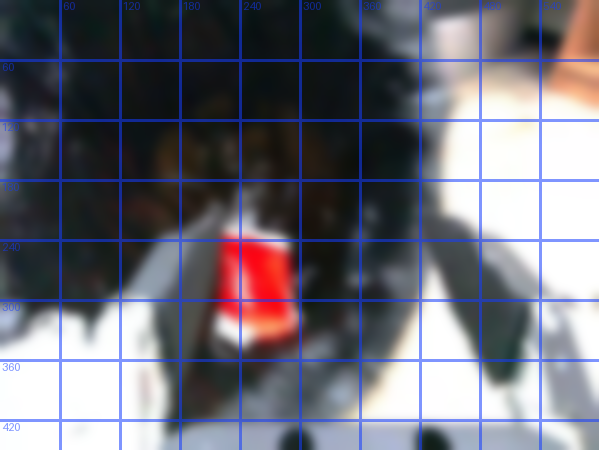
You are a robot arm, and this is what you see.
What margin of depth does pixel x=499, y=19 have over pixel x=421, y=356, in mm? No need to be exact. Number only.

560

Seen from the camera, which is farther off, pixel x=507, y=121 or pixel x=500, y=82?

pixel x=500, y=82

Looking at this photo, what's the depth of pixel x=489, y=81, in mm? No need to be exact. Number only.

1023

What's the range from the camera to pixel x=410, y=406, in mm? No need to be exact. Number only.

371

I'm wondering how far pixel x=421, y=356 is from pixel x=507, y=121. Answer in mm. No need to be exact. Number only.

685

